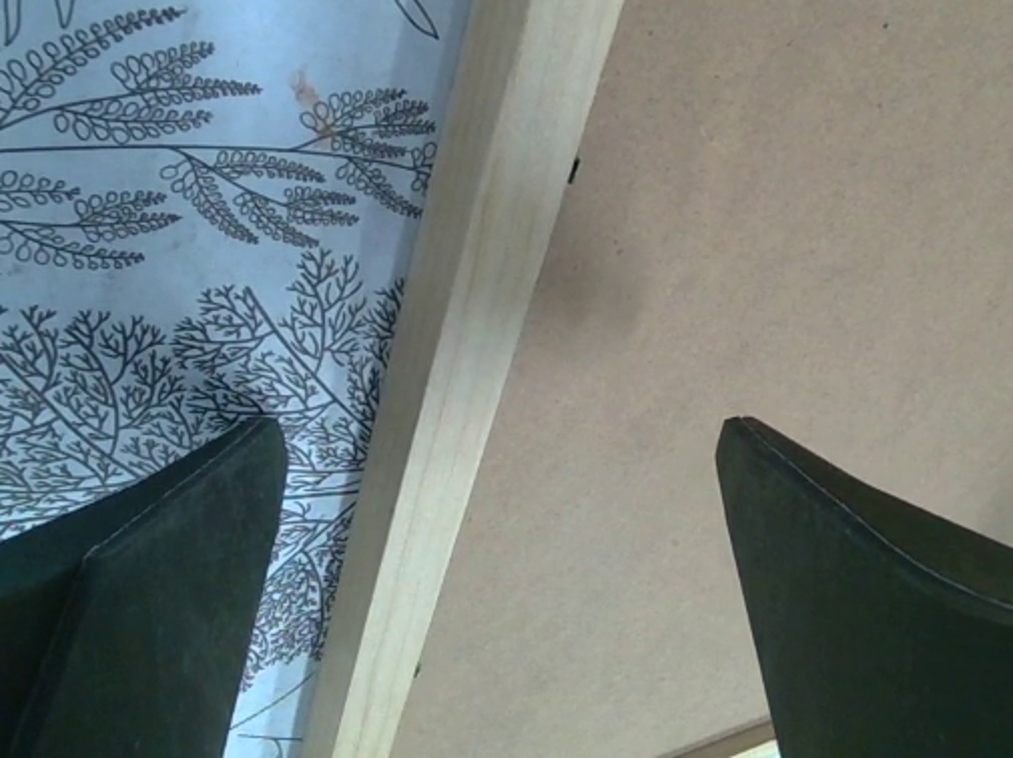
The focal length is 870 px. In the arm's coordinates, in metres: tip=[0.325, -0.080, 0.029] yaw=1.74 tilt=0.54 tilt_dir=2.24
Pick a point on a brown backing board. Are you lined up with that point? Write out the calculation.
Brown backing board: pixel (977, 117)
Where the gripper would land: (491, 408)
Offset right in the image ~ 0.118 m
Offset up in the image ~ 0.031 m
Image right, in the arm's axes = (cos(yaw), sin(yaw)) = (cos(1.74), sin(1.74)) = (-0.168, 0.986)
Image up, in the arm's axes = (-sin(yaw), cos(yaw)) = (-0.986, -0.168)
Move = offset right * image right + offset up * image up = 0.118 * (-0.168, 0.986) + 0.031 * (-0.986, -0.168) = (-0.050, 0.111) m
New position = tip + move = (0.325, -0.080) + (-0.050, 0.111) = (0.275, 0.031) m
Distance to move = sqrt((-0.050)**2 + 0.111**2) = 0.122 m
Lined up (within 0.02 m)? 0.122 >= 0.02, so no
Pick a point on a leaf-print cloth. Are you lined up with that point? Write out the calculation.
Leaf-print cloth: pixel (61, 49)
Where the gripper would land: (491, 408)
Offset right in the image ~ -0.050 m
Offset up in the image ~ 0.068 m
Image right, in the arm's axes = (cos(yaw), sin(yaw)) = (cos(1.74), sin(1.74)) = (-0.168, 0.986)
Image up, in the arm's axes = (-sin(yaw), cos(yaw)) = (-0.986, -0.168)
Move = offset right * image right + offset up * image up = -0.050 * (-0.168, 0.986) + 0.068 * (-0.986, -0.168) = (-0.059, -0.061) m
New position = tip + move = (0.325, -0.080) + (-0.059, -0.061) = (0.266, -0.141) m
Distance to move = sqrt((-0.059)**2 + (-0.061)**2) = 0.085 m
Lined up (within 0.02 m)? 0.085 >= 0.02, so no
